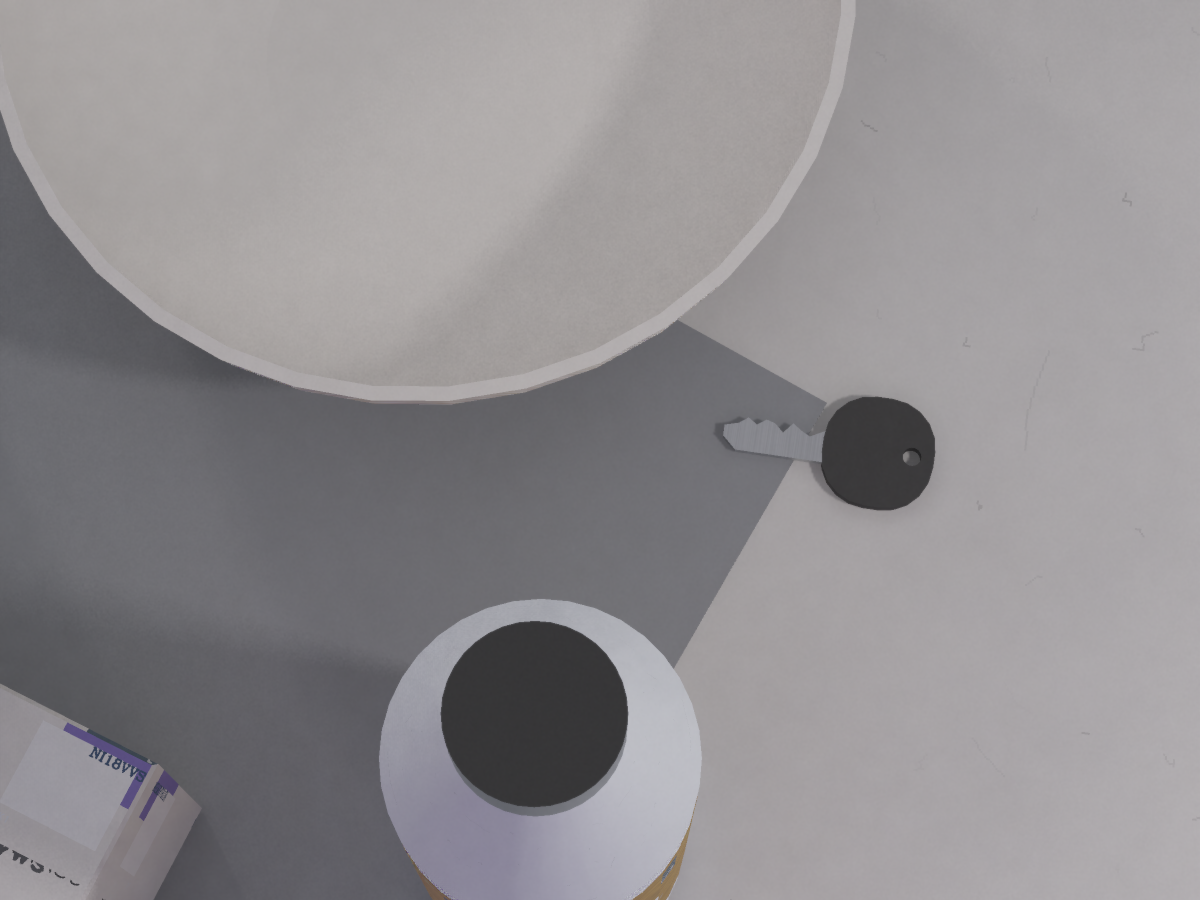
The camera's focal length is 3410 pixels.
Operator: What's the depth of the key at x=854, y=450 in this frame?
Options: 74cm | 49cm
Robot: 74cm
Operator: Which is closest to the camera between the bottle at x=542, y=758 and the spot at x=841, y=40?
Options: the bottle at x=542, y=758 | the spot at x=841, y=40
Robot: the bottle at x=542, y=758
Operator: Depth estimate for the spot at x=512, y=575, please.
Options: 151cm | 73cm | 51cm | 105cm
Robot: 73cm
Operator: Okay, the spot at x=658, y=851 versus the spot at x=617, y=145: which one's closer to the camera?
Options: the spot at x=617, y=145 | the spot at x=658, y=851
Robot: the spot at x=658, y=851
